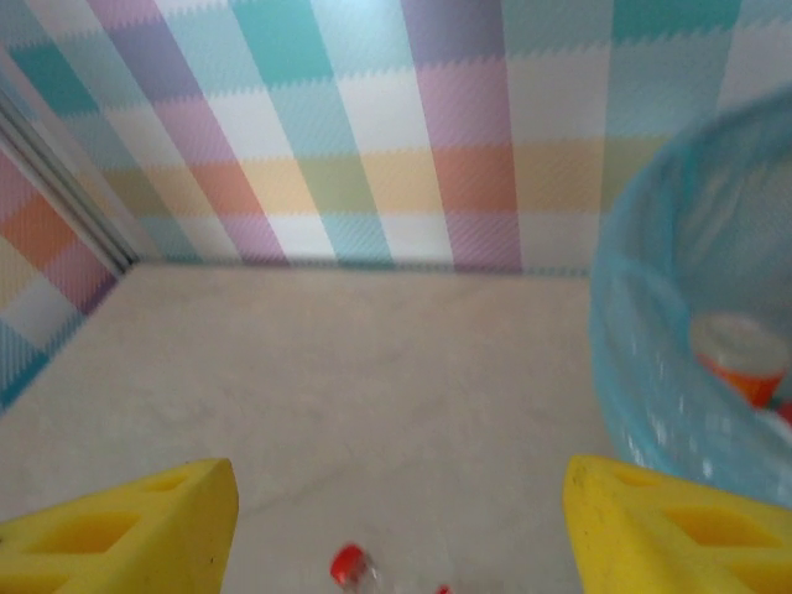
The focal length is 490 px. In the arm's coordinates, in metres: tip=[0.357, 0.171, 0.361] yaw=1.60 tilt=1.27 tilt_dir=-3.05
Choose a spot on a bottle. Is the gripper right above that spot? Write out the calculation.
Bottle: at (735, 347)
Spot straight below the gripper: below the picture
Error right in the picture ≈ 0.177 m
Error up in the picture ≈ 0.154 m
Picture right, in the arm's axes = (cos(yaw), sin(yaw)) = (cos(1.60), sin(1.60)) = (-0.029, 1.000)
Picture up, in the arm's axes = (-sin(yaw), cos(yaw)) = (-1.000, -0.029)
Move = error right × picture right + error up × picture up = 0.177 × (-0.029, 1.000) + 0.154 × (-1.000, -0.029) = (-0.159, 0.173) m
Goal = tip + move = (0.357, 0.171) + (-0.159, 0.173) = (0.198, 0.344) m
Distance to move = √((-0.159)² + 0.173²) = 0.235 m
Lined up (within 0.02 m)? 0.235 ≥ 0.02, so no
